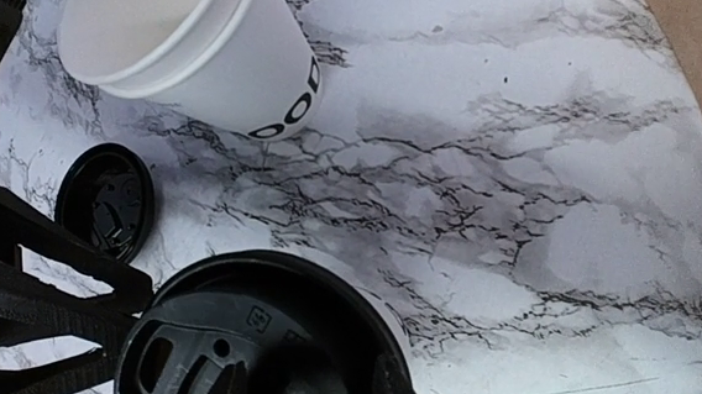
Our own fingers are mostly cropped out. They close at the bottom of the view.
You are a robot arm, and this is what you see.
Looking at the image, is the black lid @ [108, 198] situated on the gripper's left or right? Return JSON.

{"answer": "left"}

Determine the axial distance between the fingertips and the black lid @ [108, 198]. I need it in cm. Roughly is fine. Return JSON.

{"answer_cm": 18}

